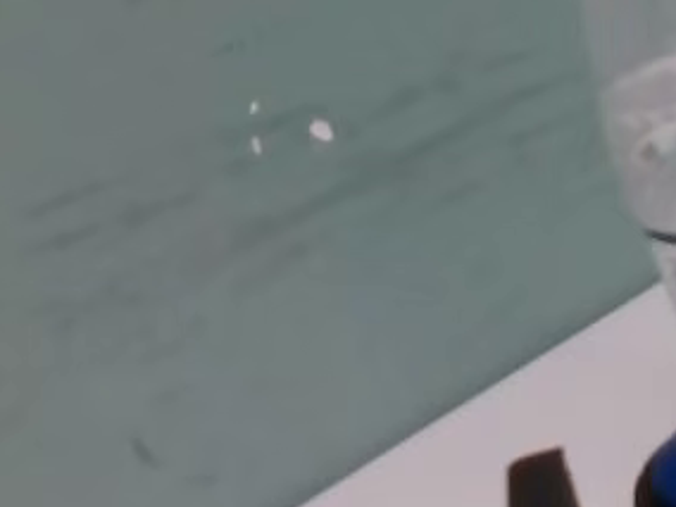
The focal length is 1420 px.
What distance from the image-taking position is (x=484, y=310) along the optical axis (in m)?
0.57

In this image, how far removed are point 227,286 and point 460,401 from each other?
4.35 inches

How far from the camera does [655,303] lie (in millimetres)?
589

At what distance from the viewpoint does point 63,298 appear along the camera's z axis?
0.50 meters

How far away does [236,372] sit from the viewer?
528mm

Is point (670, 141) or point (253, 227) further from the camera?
point (253, 227)

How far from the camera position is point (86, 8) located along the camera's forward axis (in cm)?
49.3

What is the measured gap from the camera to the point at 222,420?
1.730ft

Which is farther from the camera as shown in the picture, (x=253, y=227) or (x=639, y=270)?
(x=639, y=270)

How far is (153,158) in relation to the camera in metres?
0.51

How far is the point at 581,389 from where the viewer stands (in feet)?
1.77

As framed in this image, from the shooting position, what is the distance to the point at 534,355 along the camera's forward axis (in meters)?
0.59

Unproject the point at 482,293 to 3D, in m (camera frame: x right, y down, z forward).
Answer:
(0.057, 0.017, 0.573)

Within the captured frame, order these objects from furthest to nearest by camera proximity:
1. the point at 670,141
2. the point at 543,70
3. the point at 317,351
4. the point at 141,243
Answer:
the point at 543,70
the point at 317,351
the point at 141,243
the point at 670,141

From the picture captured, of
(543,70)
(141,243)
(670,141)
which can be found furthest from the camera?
(543,70)

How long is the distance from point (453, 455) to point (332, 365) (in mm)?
57

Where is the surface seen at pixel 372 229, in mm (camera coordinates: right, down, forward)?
(13, -9, 548)

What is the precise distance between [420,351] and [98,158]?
14.7 centimetres

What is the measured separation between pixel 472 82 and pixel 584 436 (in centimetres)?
15.0

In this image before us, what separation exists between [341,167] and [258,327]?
0.219ft

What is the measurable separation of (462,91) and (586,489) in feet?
0.57

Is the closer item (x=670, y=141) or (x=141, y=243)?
(x=670, y=141)

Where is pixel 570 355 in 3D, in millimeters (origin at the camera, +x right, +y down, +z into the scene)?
(93, 42, 572)
